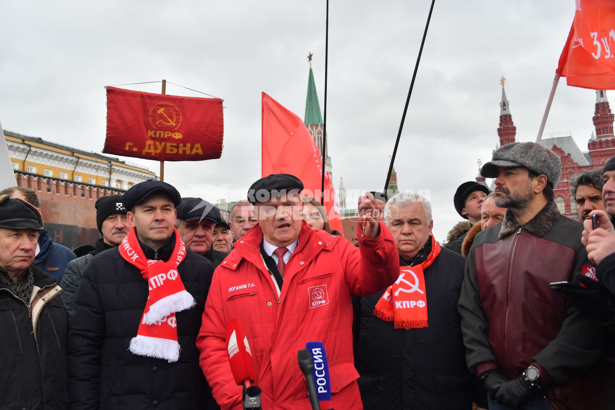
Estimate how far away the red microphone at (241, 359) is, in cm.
188.1
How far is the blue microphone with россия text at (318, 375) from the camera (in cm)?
202.5
